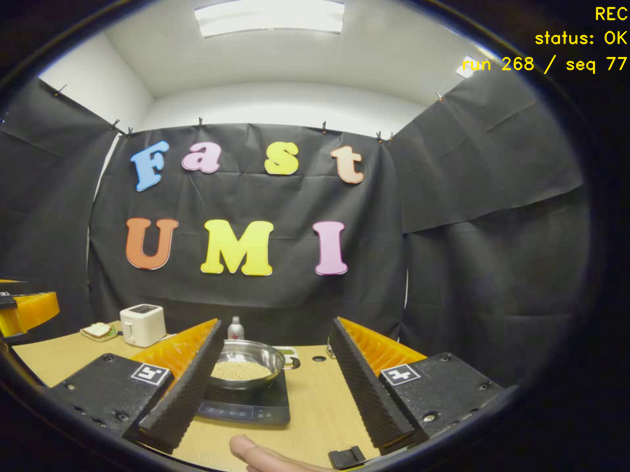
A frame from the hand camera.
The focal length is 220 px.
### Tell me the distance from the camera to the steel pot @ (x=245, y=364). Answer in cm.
51.5

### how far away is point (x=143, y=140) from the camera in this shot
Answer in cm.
95.2

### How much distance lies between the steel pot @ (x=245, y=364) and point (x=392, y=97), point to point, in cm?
283.3

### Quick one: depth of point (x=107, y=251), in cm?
75.6

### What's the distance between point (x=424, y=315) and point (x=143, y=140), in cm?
210.1

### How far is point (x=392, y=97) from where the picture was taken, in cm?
179.4

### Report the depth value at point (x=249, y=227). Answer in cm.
105.8

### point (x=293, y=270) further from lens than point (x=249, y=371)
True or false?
true

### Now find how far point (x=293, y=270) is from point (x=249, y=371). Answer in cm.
61.9

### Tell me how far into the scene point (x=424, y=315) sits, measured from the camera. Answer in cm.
89.3

